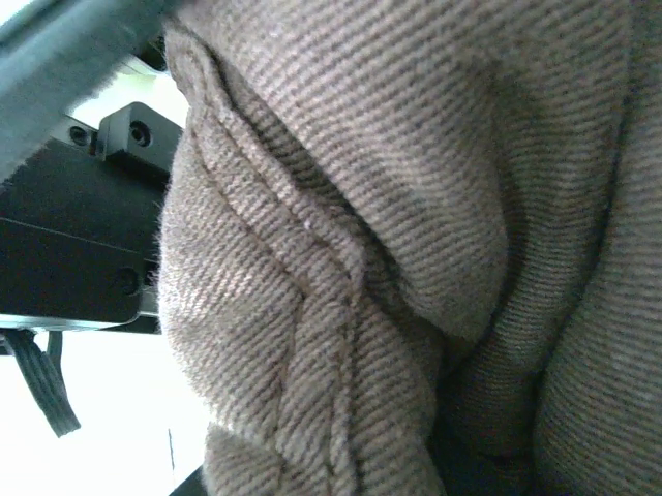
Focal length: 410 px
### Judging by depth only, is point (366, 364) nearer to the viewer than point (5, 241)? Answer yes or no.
Yes.

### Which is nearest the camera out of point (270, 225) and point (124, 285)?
Point (270, 225).

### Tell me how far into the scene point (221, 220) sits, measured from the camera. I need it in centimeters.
6.5 centimeters.

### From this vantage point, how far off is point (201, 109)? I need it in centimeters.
6.6 centimeters.

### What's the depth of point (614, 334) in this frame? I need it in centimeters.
6.5 centimeters.

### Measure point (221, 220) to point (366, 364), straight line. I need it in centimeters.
3.2 centimeters.

